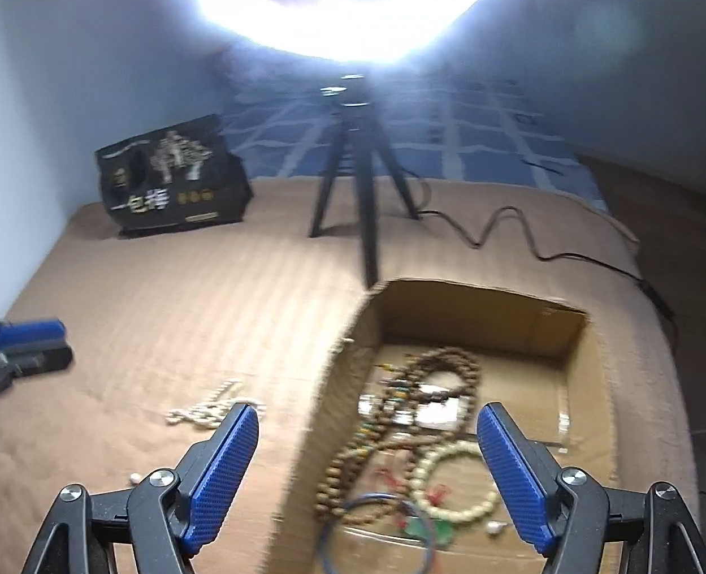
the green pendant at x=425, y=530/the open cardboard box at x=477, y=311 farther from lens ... open cardboard box
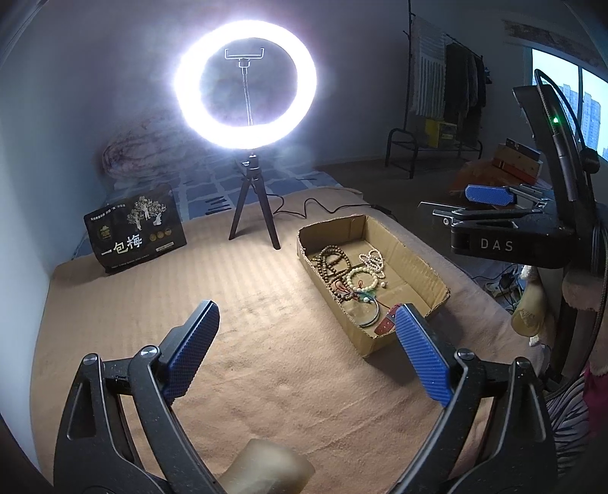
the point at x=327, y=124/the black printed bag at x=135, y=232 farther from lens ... point at x=327, y=124
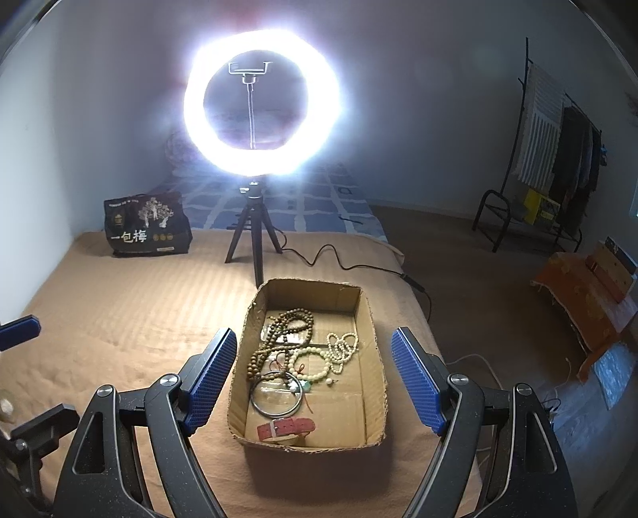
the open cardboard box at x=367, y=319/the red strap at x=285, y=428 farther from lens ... open cardboard box
